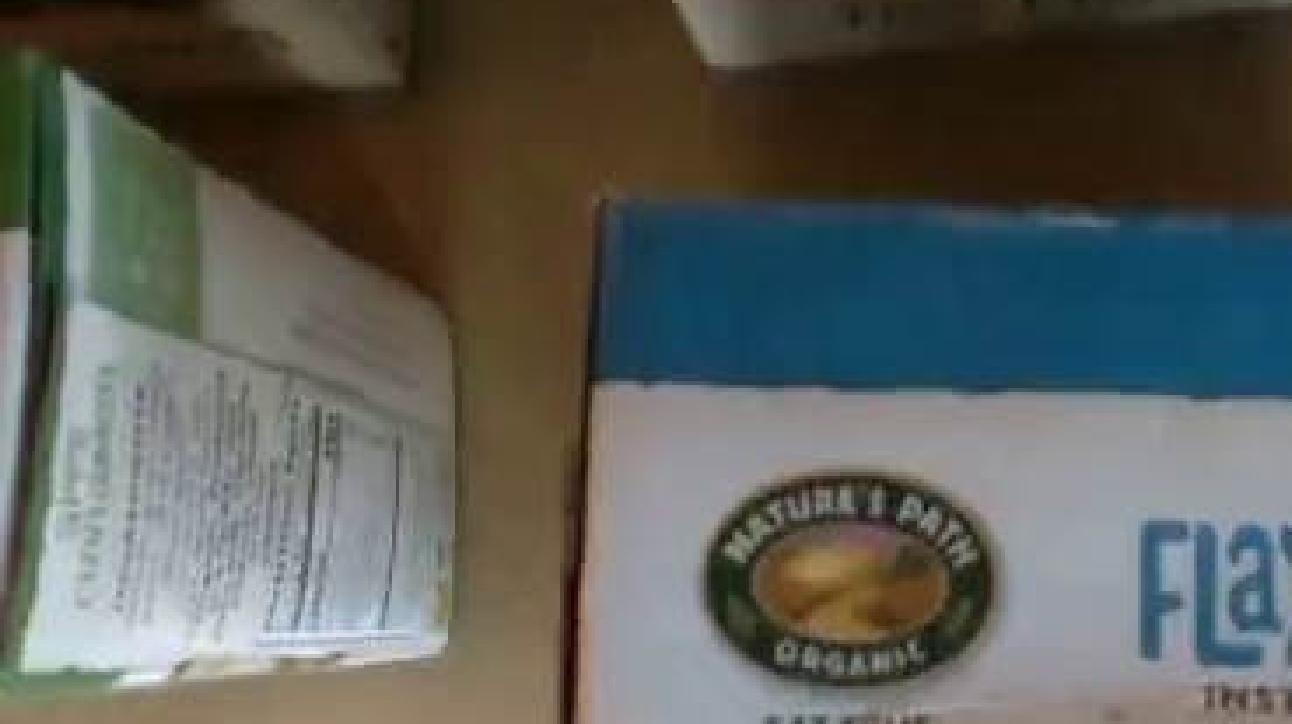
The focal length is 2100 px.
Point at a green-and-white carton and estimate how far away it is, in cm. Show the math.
Location: (75, 424)
Opposite edges: (87, 85), (87, 687)
Size in the image = 687 - 85 = 602 px
True size: about 6.4 cm
Depth = focal length * true size / size in the image = 2100 * 6.4 / 602 = 22.3 cm
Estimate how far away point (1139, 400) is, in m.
0.213
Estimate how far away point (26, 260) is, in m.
0.214
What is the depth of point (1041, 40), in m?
0.414
